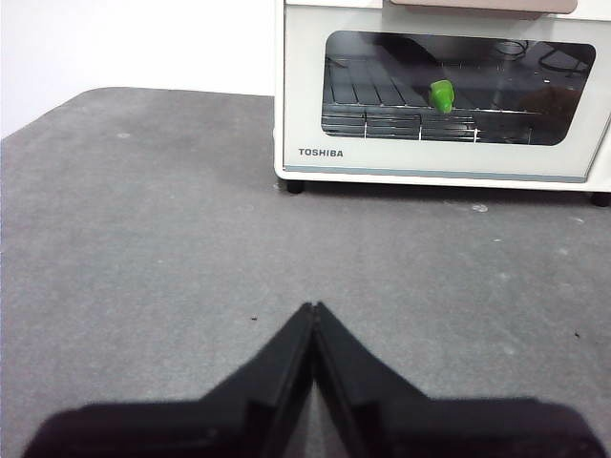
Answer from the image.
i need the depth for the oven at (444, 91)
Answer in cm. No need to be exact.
~38cm
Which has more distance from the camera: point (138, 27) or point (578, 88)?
point (138, 27)
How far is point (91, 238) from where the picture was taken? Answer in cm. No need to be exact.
~36cm
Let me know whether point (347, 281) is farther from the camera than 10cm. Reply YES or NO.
YES
